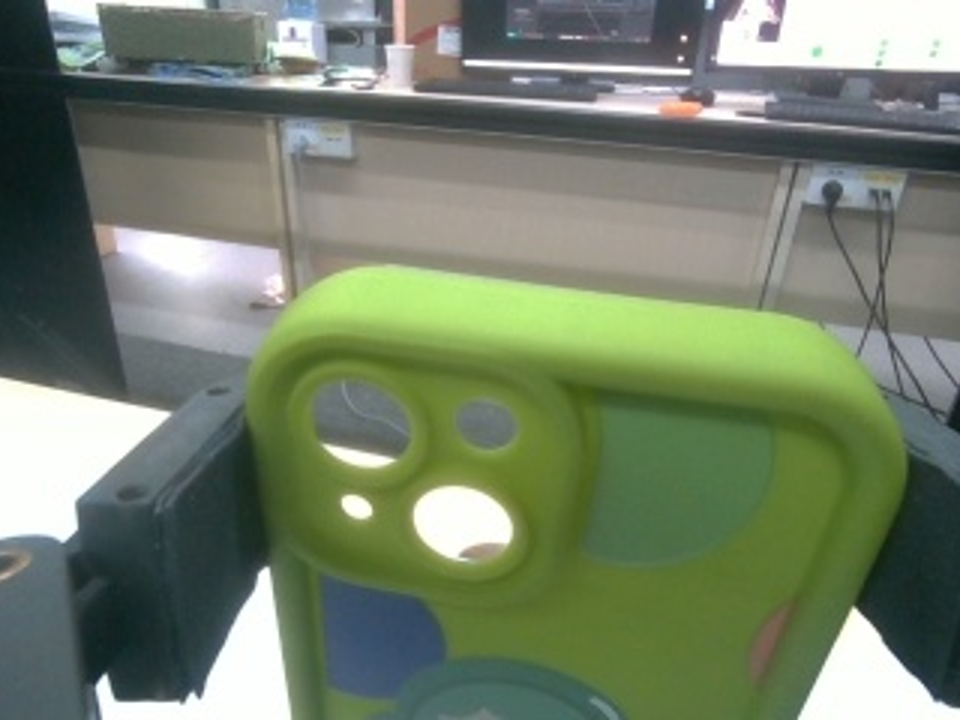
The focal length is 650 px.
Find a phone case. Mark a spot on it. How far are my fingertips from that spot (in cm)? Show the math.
Where the fingertips would meet: at (525, 399), depth ≈ 11.2 cm
Phone case: at (583, 472), depth ≈ 7.6 cm
Forward = object depth − fingertip depth = 7.6 − 11.2 = -3.6 cm
Right of the fingertips ≈ 0.4 cm
Down from the fingertips ≈ 0.6 cm
Straight-line distance = √(forward² + right² + down²) = √((-3.6)² + 0.4² + 0.6²) = 3.7 cm
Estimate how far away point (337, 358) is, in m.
0.075
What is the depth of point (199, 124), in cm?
162.3
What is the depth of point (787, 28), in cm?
151.3
